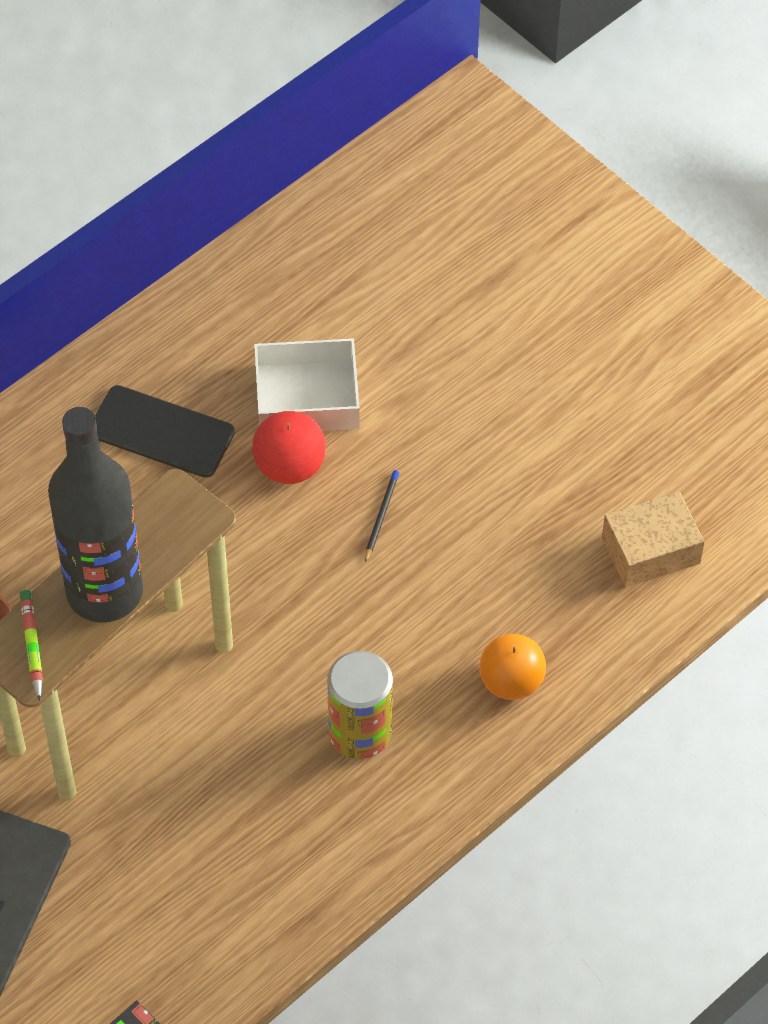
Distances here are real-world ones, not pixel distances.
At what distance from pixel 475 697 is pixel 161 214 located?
65.8cm

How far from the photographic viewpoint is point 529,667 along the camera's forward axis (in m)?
3.043

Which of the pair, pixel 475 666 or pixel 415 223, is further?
pixel 415 223

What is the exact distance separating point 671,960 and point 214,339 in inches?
41.77

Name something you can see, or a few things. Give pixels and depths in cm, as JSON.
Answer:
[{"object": "phone", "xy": [163, 431], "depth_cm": 325.2}, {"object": "can", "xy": [360, 704], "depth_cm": 294.9}]

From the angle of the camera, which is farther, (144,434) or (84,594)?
(144,434)

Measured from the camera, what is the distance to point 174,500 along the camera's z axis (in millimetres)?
2936

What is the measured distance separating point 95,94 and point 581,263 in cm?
137.3

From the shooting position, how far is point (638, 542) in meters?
3.134

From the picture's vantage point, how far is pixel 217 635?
10.129 feet

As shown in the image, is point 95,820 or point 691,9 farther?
point 691,9

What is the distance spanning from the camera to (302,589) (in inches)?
124.31

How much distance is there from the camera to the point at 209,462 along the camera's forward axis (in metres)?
3.231

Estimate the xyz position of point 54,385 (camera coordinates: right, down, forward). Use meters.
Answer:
(-0.369, -0.142, 3.293)

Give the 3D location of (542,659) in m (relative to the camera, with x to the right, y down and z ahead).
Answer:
(0.165, 0.154, 3.059)

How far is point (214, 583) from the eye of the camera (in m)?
2.992

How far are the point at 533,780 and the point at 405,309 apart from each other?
0.610 metres

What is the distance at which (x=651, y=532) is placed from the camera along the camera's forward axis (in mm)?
3141
